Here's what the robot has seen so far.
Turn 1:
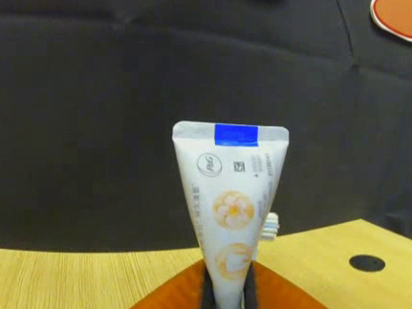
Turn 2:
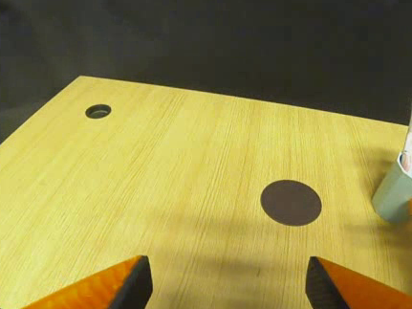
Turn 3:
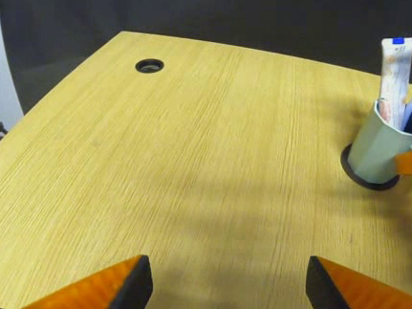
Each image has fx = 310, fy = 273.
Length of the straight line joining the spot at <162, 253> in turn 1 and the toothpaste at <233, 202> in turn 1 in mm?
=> 342
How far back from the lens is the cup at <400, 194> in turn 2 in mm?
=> 367
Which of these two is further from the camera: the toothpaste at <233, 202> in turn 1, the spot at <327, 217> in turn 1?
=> spot at <327, 217> in turn 1
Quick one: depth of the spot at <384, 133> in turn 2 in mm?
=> 581
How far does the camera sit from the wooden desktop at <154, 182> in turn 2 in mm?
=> 460
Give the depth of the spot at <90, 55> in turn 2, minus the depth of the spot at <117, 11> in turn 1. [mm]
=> 384
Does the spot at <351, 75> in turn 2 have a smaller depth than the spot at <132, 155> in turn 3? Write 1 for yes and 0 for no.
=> 0
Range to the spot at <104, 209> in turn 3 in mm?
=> 332
